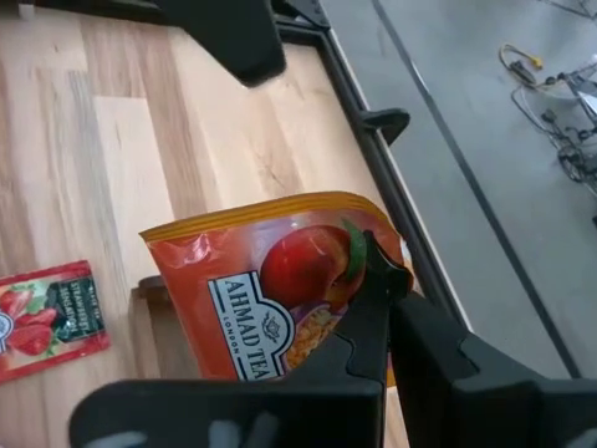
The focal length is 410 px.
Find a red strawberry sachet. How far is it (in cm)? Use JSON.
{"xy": [27, 315], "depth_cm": 25.7}
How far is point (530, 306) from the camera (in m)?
1.806
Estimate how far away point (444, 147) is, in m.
2.084
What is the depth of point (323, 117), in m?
0.484
